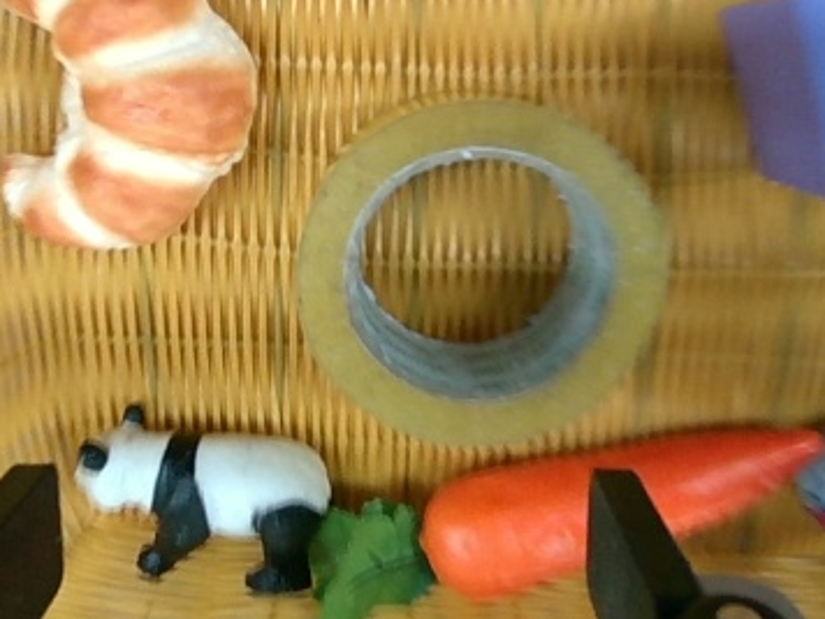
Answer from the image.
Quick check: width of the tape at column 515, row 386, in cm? Approximately 11.4cm.
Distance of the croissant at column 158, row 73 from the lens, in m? Looks like 0.269m.
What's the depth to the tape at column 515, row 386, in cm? That's 29.2cm.
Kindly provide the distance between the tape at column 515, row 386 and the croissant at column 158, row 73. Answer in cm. approx 15.0cm
